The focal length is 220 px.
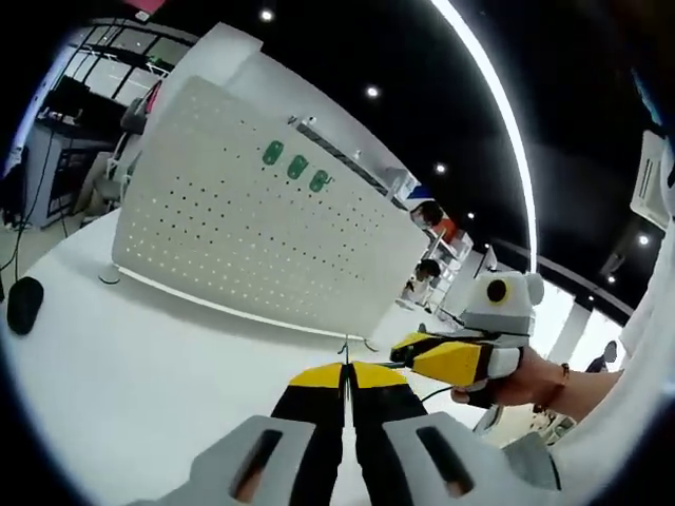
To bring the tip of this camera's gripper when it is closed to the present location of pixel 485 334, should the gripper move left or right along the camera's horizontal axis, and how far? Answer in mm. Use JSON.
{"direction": "right", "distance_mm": 140}

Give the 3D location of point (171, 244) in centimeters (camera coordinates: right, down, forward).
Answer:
(-29.8, -2.5, 30.4)

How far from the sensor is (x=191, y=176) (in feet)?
0.934

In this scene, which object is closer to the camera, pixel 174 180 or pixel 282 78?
pixel 174 180

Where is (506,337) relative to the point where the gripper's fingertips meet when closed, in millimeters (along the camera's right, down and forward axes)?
(148, 20, 25)

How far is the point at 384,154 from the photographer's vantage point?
325.2cm

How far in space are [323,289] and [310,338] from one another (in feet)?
0.406

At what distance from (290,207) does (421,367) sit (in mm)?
354

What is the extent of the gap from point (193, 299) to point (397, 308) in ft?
4.184

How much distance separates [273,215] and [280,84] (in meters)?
2.779

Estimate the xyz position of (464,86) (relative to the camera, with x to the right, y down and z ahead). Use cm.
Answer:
(130.4, -183.7, 158.7)

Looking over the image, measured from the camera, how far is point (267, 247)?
1.319 ft

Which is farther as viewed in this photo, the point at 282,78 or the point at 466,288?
the point at 466,288

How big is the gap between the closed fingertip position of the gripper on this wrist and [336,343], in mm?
460

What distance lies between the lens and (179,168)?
268 mm

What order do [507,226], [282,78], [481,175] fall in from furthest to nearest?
[507,226], [481,175], [282,78]

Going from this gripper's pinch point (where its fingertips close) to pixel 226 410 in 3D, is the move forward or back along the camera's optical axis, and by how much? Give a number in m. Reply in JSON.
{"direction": "forward", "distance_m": 0.074}

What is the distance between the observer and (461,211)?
169.38 inches

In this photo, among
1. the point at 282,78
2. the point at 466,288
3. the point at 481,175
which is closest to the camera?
the point at 282,78

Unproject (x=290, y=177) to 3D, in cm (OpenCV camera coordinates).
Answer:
(-9.3, -14.4, 37.3)

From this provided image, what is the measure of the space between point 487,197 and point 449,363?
4239 mm

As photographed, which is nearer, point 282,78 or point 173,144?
point 173,144

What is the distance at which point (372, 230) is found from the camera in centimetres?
51.1

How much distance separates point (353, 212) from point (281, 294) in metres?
0.232

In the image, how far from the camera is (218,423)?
0.571 feet

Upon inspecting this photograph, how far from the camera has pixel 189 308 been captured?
33.3 centimetres

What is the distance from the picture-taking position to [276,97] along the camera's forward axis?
84.45 inches
